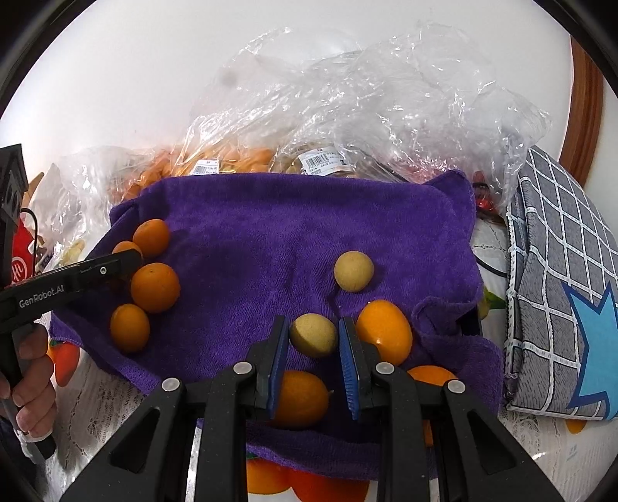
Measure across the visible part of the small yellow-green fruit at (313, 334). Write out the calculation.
Real size ~ 2.2 cm
Edge pixels: (313, 313), (313, 357)
Apparent size = 357 - 313 = 44 px
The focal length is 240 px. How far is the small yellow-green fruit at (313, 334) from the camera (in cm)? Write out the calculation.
Distance from the camera = focal length * real size / apparent size = 240 * 2.2 / 44 = 12.0 cm
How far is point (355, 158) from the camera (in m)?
0.225
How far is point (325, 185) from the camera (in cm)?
21.3
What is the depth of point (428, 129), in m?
0.200
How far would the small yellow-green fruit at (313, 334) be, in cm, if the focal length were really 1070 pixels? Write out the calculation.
Distance from the camera = focal length * real size / apparent size = 1070 * 2.2 / 44 = 53.5 cm
